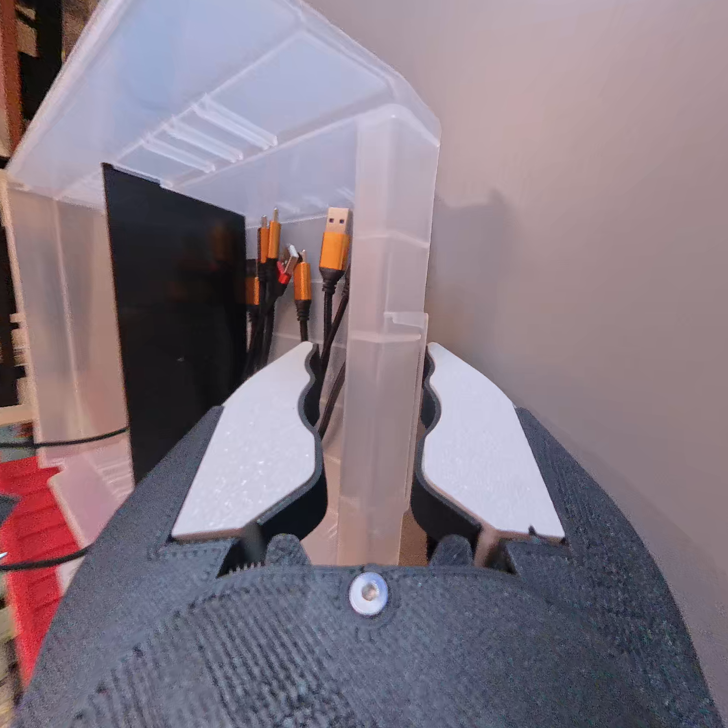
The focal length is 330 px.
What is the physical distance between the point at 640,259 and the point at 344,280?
11.7 centimetres

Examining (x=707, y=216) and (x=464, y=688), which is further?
(x=707, y=216)

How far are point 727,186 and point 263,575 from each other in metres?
0.14

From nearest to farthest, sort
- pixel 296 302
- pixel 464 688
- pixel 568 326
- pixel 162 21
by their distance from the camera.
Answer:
pixel 464 688 < pixel 162 21 < pixel 568 326 < pixel 296 302

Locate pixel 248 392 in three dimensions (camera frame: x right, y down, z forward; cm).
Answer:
(-3.4, 0.9, 9.8)

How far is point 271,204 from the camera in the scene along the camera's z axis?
6.84 inches

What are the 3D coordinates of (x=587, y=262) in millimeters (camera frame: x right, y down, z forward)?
(74, -34, 108)

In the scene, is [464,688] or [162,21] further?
[162,21]

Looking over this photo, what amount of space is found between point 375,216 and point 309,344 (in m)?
0.05

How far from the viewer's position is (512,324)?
12.5cm

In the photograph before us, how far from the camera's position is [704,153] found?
0.09 m

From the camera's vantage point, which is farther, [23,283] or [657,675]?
[23,283]

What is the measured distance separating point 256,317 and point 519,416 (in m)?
0.17

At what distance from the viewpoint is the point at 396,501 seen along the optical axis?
12.3 cm

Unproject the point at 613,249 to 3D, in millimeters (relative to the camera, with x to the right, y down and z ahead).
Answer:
(80, -37, 104)

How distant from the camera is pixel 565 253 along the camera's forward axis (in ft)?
0.37

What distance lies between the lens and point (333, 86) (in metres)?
0.09

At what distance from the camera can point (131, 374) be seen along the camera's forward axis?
177 mm

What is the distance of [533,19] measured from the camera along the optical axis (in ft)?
0.37

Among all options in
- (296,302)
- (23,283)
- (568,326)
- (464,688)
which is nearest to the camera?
(464,688)

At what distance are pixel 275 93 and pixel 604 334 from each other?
4.93 inches

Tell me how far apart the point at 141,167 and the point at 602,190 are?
0.21 metres

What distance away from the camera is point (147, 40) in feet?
0.28
